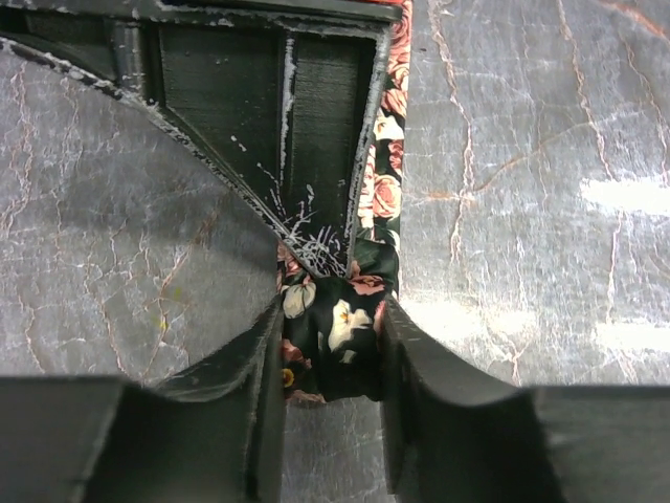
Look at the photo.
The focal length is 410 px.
The fabric near (331, 353) is located 0.030 m from the end effector's fingertips.
